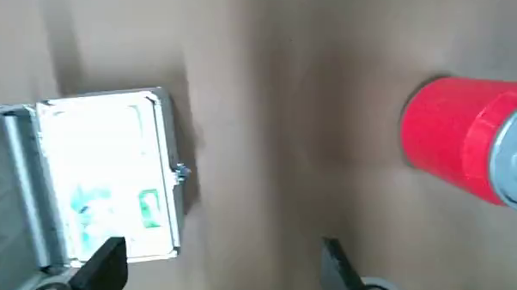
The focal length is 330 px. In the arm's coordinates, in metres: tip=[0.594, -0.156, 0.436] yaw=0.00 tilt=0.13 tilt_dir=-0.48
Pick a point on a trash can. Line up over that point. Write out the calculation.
Trash can: pixel (457, 145)
Spot straight below the gripper: (215, 119)
Gap right in the image ≈ 0.340 m
Gap up in the image ≈ -0.022 m
Image right, in the arm's axes = (cos(yaw), sin(yaw)) = (cos(0.00), sin(0.00)) = (1.000, 0.000)
Image up, in the arm's axes = (-sin(yaw), cos(yaw)) = (0.000, 1.000)
Move = gap right * image right + gap up * image up = 0.340 * (1.000, 0.000) + (-0.022) * (0.000, 1.000) = (0.340, -0.022) m
New position = tip + move = (0.594, -0.156) + (0.340, -0.022) = (0.934, -0.178) m
Distance to move = sqrt(0.340^2 + (-0.022)^2) = 0.341 m
Lined up before moving (within 0.02 m)? 0.341 >= 0.02, so no
